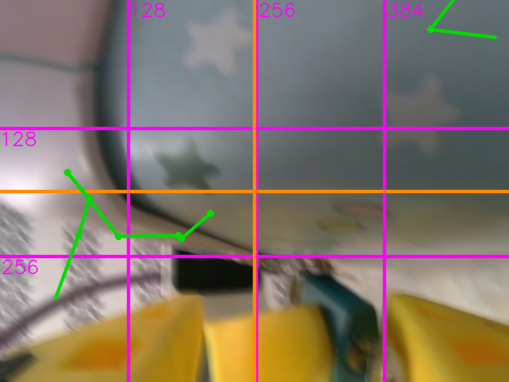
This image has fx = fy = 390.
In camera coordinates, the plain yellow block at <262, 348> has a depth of 9.5 centimeters.
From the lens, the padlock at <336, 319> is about 9.0 centimeters away.
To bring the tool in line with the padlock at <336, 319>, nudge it right.
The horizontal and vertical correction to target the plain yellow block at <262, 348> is 0.8 centimeters to the left and 1.0 centimeters down.
